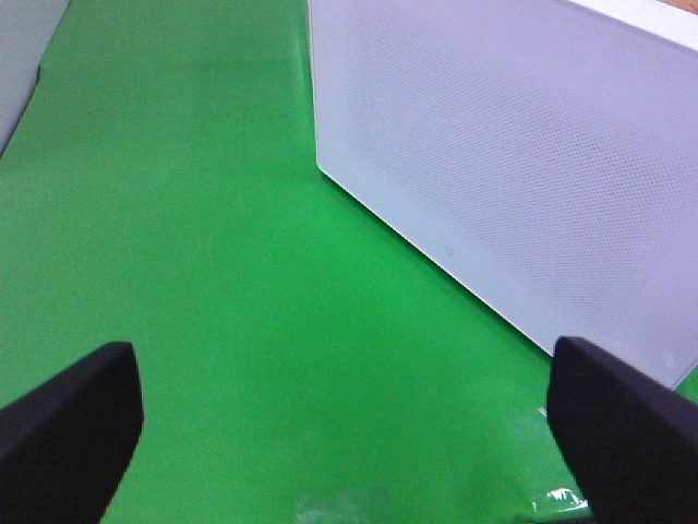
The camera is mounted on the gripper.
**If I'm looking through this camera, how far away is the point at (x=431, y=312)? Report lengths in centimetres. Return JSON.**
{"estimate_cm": 44.5}

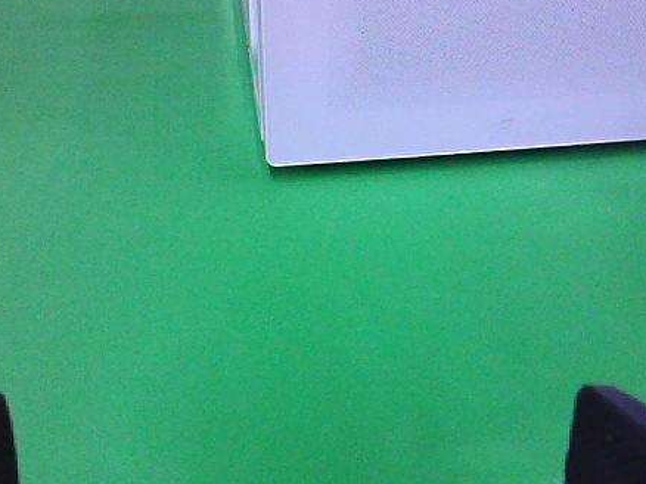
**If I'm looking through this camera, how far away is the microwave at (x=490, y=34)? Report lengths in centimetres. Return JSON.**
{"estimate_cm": 48.4}

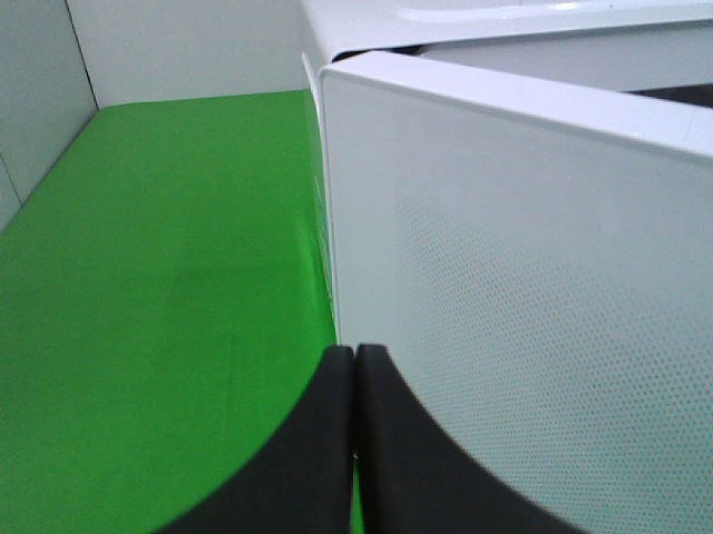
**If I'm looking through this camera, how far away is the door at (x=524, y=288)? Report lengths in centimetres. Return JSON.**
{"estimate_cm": 18.4}

